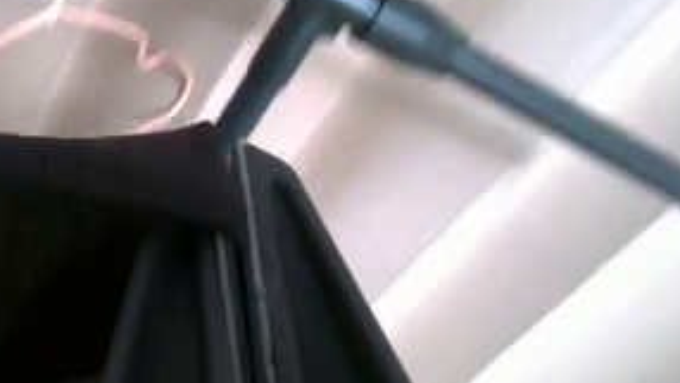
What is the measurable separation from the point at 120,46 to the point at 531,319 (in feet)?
1.722

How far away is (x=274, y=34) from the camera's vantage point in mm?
412

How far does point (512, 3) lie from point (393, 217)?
0.238 metres

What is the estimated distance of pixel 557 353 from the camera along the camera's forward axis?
91.0cm

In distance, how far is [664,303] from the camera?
867 mm

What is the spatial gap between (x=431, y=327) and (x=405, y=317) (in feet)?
0.109

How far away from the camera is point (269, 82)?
1.386 ft

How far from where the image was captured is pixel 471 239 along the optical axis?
0.806 metres

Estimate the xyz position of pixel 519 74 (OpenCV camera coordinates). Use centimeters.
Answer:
(9.0, -6.1, 43.5)

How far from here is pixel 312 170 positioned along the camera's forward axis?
0.746 metres

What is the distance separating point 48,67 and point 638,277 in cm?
60.8

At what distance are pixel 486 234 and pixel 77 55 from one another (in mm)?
429

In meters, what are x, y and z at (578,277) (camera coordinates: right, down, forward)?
(0.232, 0.086, 0.843)

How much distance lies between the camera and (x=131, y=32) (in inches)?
23.72

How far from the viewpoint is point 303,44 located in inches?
16.29

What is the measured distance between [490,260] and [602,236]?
0.103m

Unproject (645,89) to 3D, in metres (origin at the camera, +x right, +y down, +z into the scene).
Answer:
(0.240, -0.083, 0.693)

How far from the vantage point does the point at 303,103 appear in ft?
2.302
